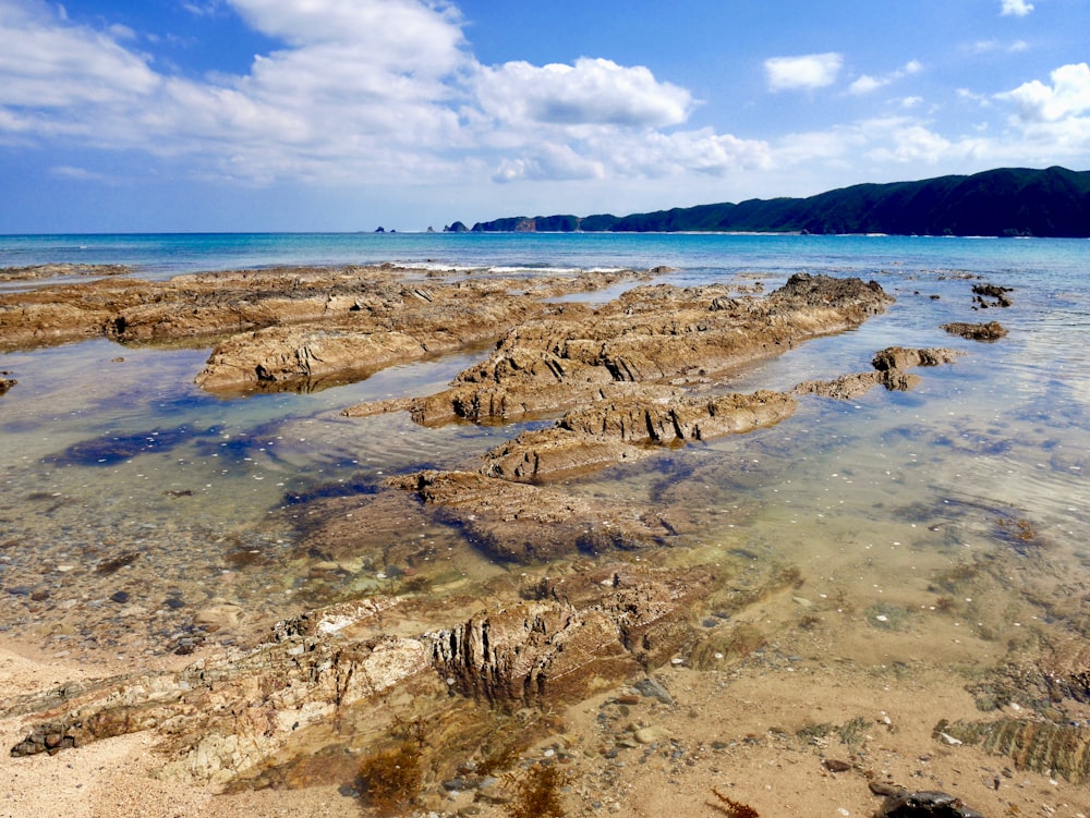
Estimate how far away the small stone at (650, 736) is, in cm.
547.7
